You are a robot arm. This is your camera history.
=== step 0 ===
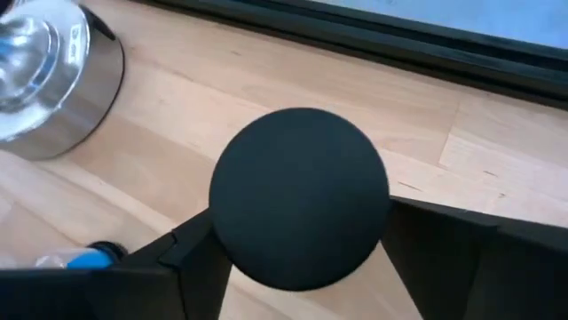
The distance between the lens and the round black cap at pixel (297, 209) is 0.072m.
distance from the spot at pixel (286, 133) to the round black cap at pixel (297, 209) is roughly 0.020m
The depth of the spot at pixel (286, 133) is 0.076m.
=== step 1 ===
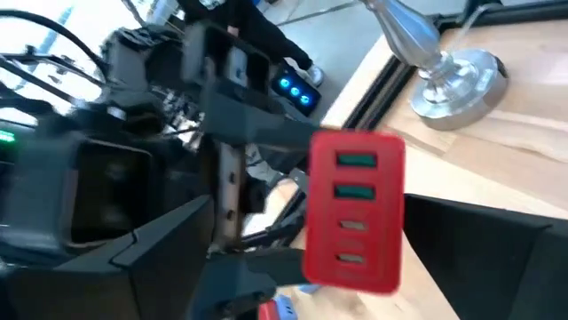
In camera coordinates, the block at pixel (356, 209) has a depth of 0.089m.
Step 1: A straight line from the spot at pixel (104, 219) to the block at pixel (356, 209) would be 0.109m long.
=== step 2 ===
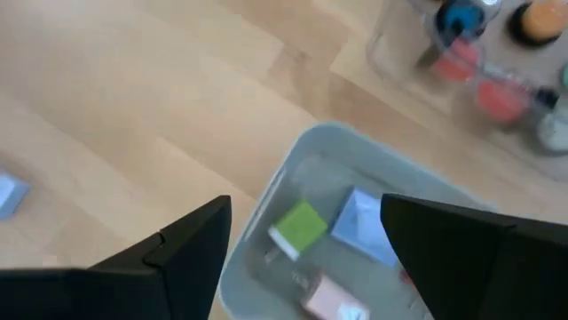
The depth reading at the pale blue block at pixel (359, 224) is 0.230m.
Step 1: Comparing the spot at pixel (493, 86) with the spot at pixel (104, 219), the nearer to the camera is the spot at pixel (104, 219).
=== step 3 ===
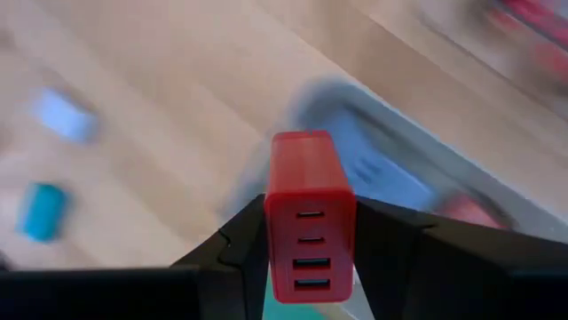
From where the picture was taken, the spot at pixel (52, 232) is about 0.333m away.
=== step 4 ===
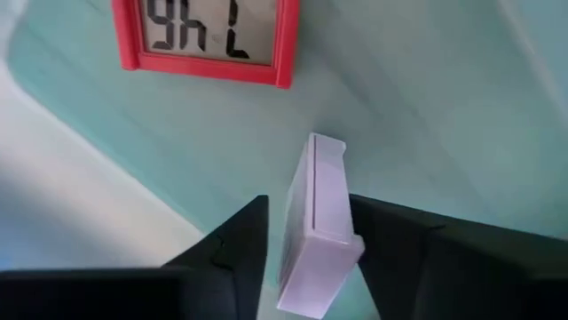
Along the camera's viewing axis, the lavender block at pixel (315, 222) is 0.083m out.
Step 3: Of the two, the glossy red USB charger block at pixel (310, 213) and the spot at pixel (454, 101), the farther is the spot at pixel (454, 101).
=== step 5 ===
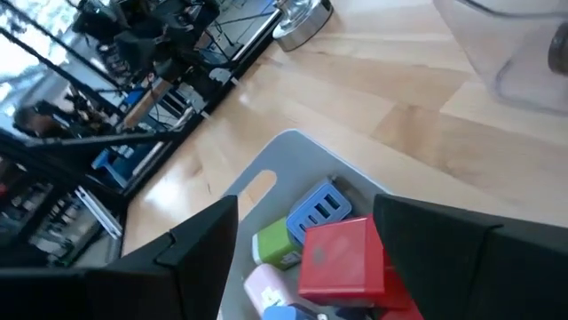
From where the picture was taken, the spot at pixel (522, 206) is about 0.171m away.
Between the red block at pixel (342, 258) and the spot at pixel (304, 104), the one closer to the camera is the red block at pixel (342, 258).
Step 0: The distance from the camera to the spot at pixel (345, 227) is 0.070m.
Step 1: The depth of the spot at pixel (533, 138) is 0.345m.
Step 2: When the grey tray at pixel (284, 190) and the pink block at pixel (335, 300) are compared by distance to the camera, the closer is the pink block.
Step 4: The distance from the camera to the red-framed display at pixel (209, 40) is 0.099m.
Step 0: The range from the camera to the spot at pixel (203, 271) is 0.071m.
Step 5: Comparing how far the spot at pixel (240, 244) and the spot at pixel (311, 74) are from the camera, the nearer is the spot at pixel (240, 244).
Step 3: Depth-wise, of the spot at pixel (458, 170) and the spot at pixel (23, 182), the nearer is the spot at pixel (458, 170).
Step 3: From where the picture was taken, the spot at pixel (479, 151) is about 0.238m away.
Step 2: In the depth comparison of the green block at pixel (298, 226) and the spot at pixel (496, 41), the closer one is the green block at pixel (298, 226).
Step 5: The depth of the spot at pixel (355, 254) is 0.159m.
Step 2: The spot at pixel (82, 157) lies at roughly 0.266m from the camera.
